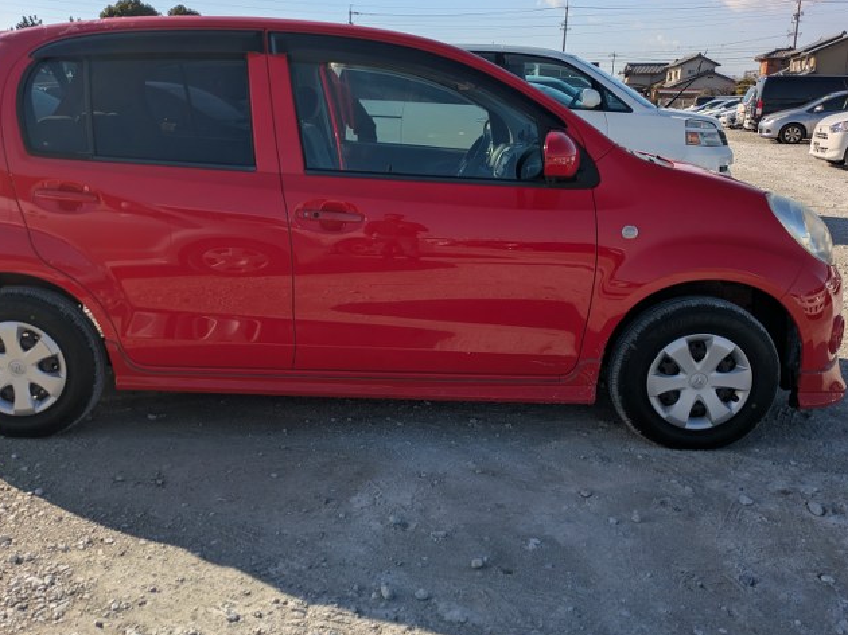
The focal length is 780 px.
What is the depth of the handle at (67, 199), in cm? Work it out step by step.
Endpoints: (34, 197), (100, 199)
Physical size ≈ 22.6 cm
Apparent size = √((100 − 34)² + (199 − 197)²) = 66 px
Distance from the camera = focal length × physical size ÷ apparent size = 780 × 22.6 ÷ 66 = 267.1 cm
